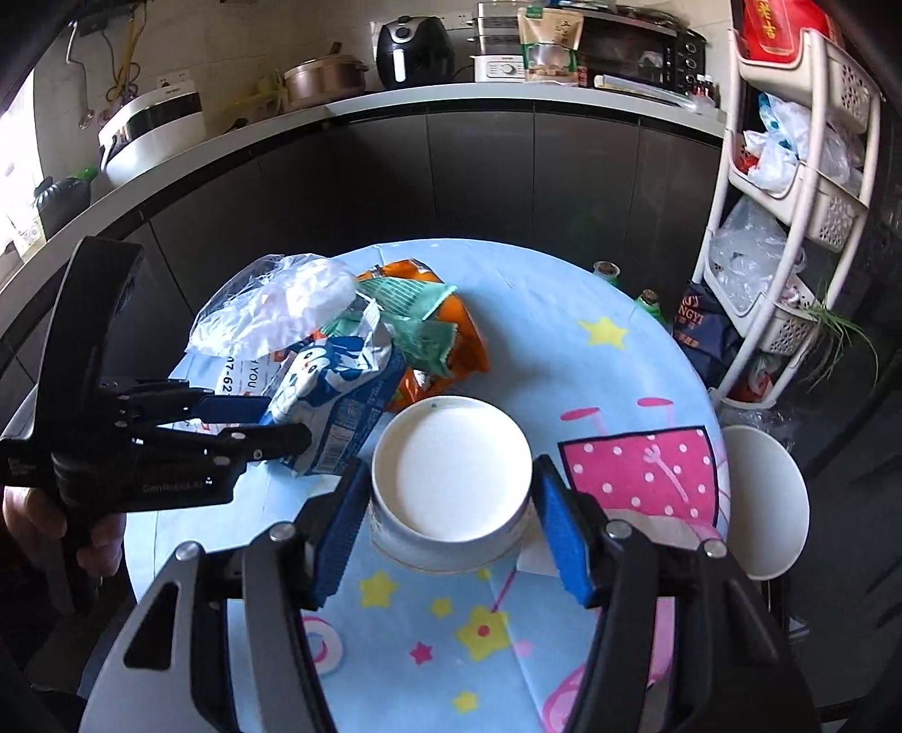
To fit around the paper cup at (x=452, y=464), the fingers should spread 2 inches.
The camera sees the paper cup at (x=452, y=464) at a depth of 4 inches.
